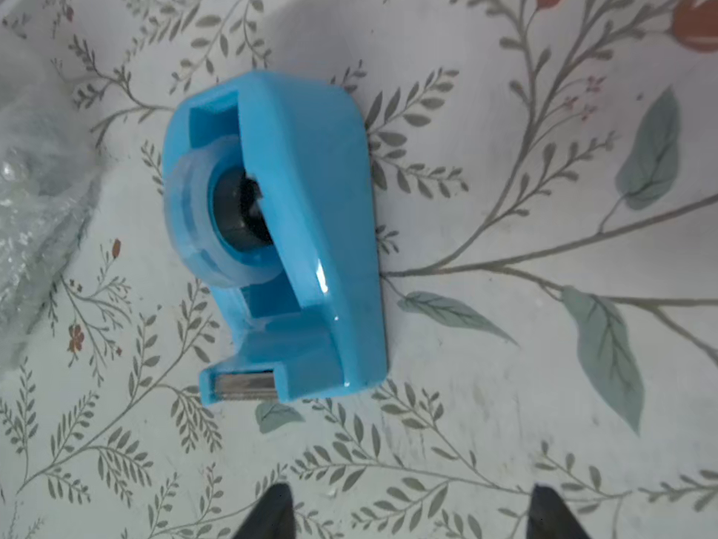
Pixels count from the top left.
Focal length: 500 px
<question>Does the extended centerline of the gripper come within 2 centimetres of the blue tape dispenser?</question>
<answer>No.</answer>
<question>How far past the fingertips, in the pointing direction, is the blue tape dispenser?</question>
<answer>6.9 centimetres.</answer>
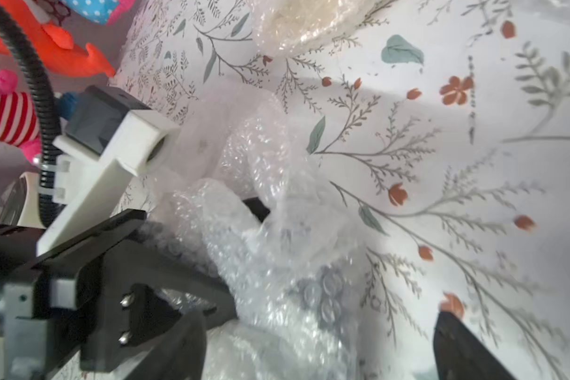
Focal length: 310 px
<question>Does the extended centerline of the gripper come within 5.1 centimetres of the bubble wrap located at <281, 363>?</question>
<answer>No.</answer>
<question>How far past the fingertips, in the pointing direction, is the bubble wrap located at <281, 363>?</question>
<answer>3.2 centimetres.</answer>
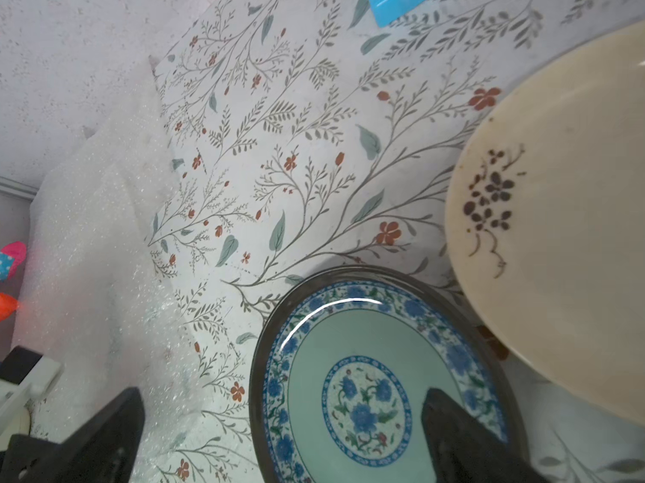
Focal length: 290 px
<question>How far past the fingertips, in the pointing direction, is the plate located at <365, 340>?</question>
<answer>7.3 centimetres.</answer>
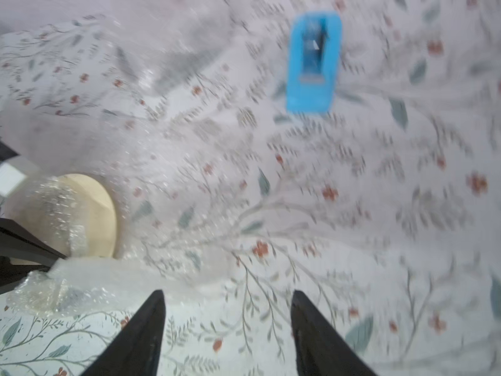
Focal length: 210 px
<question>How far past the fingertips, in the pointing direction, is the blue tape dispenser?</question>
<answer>20.0 centimetres.</answer>
